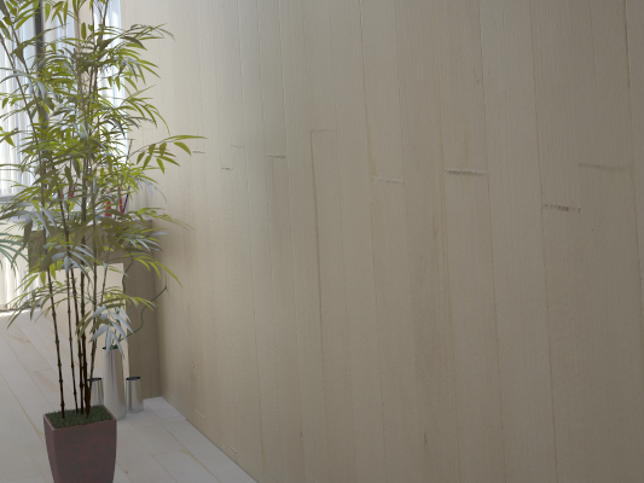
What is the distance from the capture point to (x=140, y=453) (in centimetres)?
406

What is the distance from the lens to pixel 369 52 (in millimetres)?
2601

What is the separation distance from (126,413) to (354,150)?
7.21ft

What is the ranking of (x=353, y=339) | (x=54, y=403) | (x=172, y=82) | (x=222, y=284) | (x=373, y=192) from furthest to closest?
(x=54, y=403) → (x=172, y=82) → (x=222, y=284) → (x=353, y=339) → (x=373, y=192)

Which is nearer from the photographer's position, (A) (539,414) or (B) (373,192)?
(A) (539,414)

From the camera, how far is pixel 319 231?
3.00m

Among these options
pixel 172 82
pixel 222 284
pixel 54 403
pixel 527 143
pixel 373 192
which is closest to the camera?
pixel 527 143

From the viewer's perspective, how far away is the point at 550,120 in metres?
1.95

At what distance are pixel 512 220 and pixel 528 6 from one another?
0.42 meters

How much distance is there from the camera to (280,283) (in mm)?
3319

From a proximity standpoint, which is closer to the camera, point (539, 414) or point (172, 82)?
point (539, 414)

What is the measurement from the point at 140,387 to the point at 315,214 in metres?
1.87

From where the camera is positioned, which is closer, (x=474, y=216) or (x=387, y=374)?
(x=474, y=216)

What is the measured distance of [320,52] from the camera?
2.87 meters

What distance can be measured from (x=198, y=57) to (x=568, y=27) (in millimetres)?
2218

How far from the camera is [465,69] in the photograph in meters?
2.20

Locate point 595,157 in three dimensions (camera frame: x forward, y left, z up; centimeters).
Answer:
(185, -47, 14)

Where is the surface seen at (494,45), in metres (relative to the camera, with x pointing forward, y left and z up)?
(2.09, -0.34, 0.39)

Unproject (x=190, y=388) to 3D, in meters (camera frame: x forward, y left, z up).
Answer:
(4.36, 0.52, -0.57)

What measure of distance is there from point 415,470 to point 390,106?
0.86m

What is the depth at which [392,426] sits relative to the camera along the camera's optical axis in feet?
8.89

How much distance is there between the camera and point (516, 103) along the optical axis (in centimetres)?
205

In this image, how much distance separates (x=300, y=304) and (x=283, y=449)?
20.6 inches
